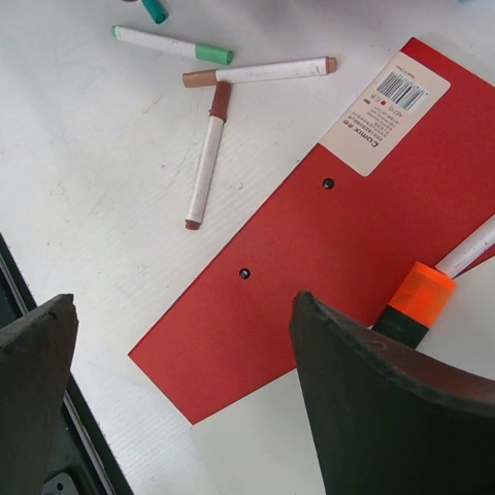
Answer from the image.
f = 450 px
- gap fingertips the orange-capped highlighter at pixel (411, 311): 0.183 meters
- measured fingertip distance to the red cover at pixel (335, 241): 0.187 meters
